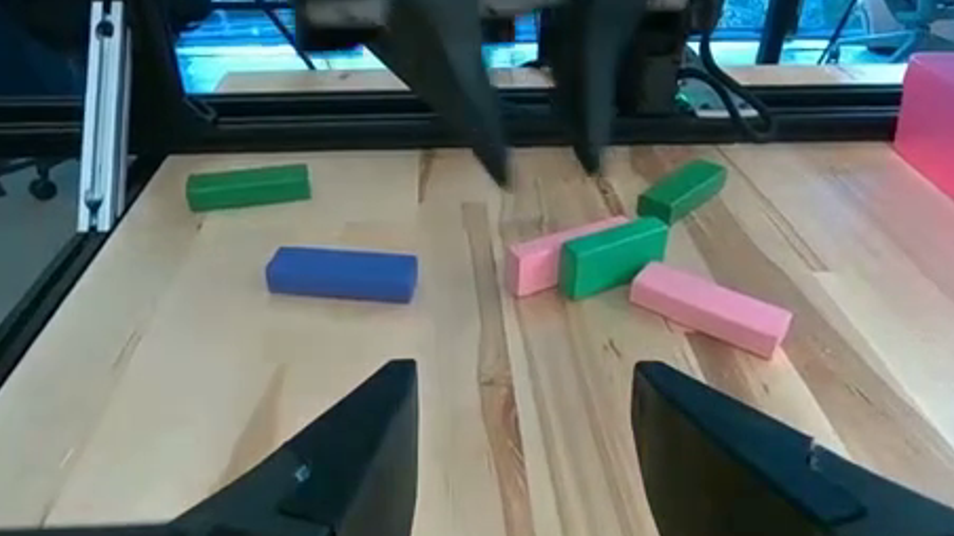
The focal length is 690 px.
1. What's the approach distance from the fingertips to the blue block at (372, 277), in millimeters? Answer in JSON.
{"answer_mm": 231}
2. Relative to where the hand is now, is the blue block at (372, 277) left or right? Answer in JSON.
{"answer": "left"}
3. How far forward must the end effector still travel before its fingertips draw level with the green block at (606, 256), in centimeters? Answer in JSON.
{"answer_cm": 23.8}
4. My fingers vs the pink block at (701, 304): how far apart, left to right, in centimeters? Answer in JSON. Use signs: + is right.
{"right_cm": 9.6}
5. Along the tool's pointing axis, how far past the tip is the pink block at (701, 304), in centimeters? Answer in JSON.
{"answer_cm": 21.1}
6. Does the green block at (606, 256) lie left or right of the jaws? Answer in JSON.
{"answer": "right"}
